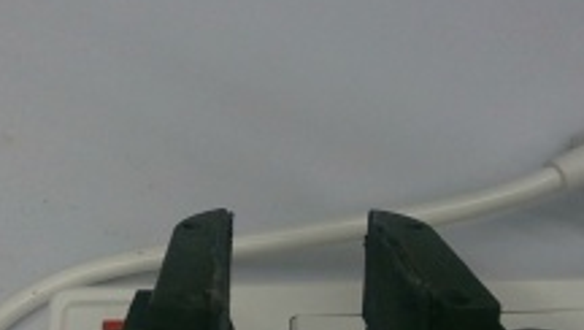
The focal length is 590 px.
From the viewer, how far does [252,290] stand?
146 mm

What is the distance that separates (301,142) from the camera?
19.7cm

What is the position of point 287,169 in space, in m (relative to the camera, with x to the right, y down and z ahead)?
(-0.002, 0.002, 0.192)

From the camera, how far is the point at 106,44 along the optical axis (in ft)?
0.71

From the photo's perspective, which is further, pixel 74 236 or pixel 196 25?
pixel 196 25

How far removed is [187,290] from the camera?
0.214 feet

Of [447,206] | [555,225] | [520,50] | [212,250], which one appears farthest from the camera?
[520,50]

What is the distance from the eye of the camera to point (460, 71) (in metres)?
0.21

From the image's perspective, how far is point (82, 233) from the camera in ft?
0.59

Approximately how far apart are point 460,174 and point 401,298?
0.370ft

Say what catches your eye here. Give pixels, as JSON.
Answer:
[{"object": "cable", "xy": [82, 271]}]

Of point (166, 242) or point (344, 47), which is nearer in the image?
point (166, 242)

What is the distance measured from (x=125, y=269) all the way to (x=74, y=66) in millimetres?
83

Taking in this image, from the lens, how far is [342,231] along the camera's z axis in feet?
0.54

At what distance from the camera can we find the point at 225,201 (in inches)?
7.32

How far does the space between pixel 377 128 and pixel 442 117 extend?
22 millimetres

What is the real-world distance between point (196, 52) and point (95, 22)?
0.04m

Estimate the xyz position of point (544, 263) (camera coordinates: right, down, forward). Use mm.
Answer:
(75, 30, 178)
